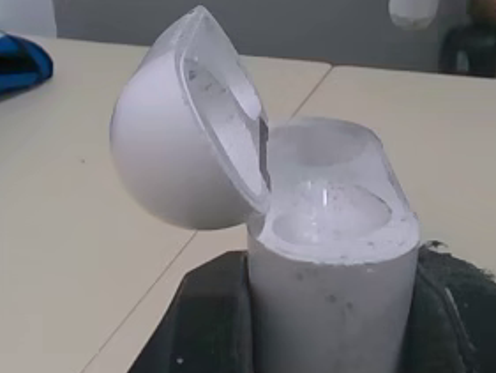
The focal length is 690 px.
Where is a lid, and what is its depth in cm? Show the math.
Pixel: (187, 122)
Endpoints: (147, 53), (233, 225)
Span in the image = sqrt((233 - 147)^2 + (225 - 53)^2) = 192 px
Physical span ≈ 2.2 cm
Distance = focal length * physical span / span in the image = 690 * 2.2 / 192 = 7.9 cm
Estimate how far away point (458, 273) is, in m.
0.08
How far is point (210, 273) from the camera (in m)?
0.08
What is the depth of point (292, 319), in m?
0.08
